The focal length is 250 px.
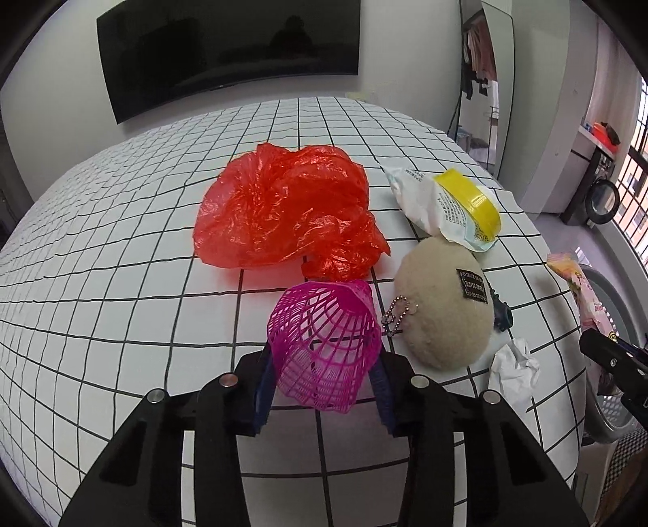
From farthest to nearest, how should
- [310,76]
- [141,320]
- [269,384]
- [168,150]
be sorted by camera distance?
1. [310,76]
2. [168,150]
3. [141,320]
4. [269,384]

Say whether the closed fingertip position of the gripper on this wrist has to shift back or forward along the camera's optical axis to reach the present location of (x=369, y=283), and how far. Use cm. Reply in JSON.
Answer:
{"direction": "forward", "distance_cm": 3.7}

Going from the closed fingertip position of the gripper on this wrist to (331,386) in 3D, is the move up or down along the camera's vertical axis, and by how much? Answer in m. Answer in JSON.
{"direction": "down", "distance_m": 0.026}

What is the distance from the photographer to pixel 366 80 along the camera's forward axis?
40.66 inches

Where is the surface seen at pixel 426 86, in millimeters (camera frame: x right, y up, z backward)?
(584, 1056, -1040)

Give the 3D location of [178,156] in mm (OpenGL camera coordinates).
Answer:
(-234, 184, -318)

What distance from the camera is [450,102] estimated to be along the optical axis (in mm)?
1099

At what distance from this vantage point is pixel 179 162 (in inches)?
11.91

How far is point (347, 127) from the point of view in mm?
357

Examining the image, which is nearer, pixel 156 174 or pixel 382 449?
pixel 382 449

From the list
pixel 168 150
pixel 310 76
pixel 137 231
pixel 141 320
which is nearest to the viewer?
pixel 141 320

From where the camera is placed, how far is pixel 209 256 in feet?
0.44

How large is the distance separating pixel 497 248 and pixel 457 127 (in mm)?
1368

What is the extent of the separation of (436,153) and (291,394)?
35.1cm

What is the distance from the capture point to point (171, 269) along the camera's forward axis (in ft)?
0.58

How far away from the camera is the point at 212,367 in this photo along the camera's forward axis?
0.13 metres

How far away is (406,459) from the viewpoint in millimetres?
97

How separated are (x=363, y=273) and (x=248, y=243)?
73 millimetres

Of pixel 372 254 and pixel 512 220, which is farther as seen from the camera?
pixel 512 220

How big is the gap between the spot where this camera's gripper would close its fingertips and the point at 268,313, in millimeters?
42

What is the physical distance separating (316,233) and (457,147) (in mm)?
348

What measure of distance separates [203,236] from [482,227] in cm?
18.0

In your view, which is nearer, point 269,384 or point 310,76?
point 269,384

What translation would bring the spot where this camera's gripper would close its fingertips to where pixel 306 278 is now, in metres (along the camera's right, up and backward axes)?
(-0.012, 0.030, -0.038)

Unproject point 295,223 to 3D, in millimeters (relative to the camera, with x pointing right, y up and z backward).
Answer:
(-16, 27, -137)

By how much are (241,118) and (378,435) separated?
0.54m

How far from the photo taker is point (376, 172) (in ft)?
0.85
